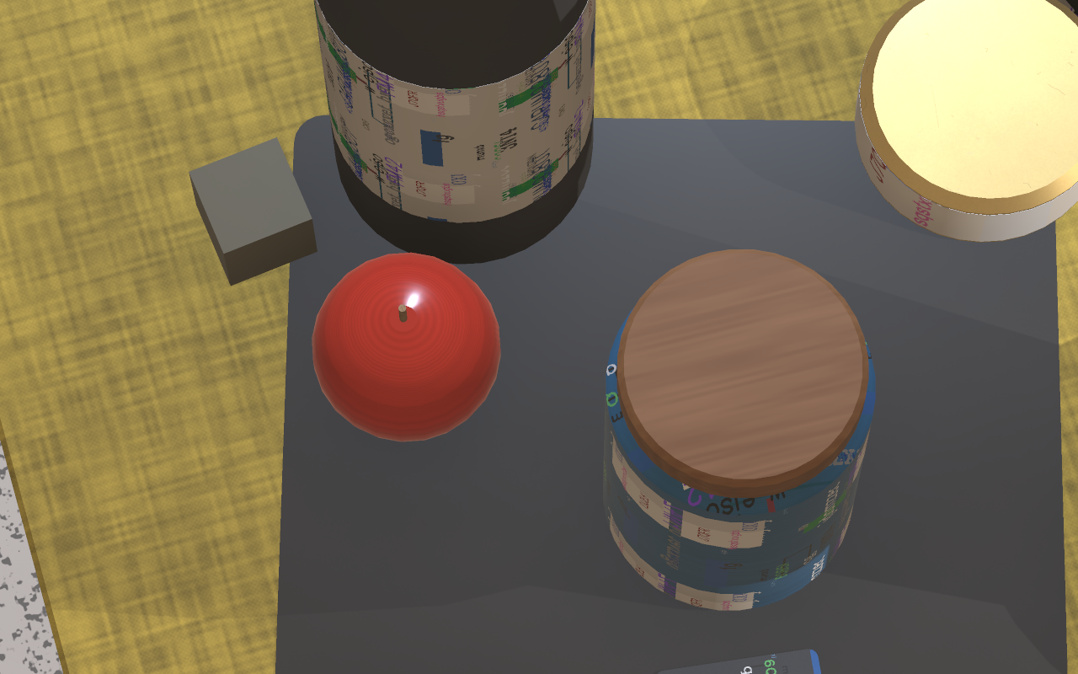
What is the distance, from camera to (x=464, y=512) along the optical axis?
1425 millimetres

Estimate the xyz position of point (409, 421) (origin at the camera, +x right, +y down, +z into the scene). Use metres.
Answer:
(-0.042, 0.027, 1.395)

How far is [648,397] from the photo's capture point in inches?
51.05

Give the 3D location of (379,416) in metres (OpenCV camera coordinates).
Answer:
(-0.052, 0.026, 1.394)

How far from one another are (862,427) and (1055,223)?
6.96 inches

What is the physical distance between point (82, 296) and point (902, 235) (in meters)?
0.278

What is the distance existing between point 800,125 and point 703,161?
0.117ft

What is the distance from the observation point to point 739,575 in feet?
4.488

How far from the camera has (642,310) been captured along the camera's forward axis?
4.284 ft

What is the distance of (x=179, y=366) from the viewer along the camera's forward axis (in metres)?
1.443

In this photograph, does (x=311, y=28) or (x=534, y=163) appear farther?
(x=311, y=28)

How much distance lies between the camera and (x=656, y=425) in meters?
1.294

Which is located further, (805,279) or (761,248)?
(761,248)

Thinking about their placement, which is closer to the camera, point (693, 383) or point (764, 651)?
point (693, 383)

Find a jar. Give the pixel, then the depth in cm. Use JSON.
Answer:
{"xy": [735, 429], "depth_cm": 129.3}

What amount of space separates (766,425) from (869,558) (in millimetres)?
140

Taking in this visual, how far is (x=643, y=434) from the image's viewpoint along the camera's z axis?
129.4cm

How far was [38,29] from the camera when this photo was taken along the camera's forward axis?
148.3cm
